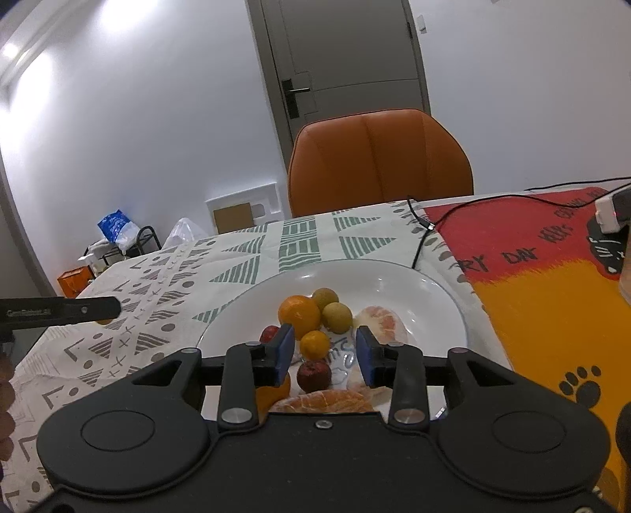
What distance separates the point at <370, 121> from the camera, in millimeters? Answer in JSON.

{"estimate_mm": 743}

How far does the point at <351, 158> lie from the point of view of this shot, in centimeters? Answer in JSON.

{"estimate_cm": 73.1}

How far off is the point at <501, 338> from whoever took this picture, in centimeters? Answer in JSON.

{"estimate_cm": 21.6}

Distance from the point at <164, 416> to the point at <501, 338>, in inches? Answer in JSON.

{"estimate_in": 9.9}

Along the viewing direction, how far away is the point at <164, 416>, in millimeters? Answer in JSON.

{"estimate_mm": 50}

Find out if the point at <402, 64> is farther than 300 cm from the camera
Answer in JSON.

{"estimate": false}

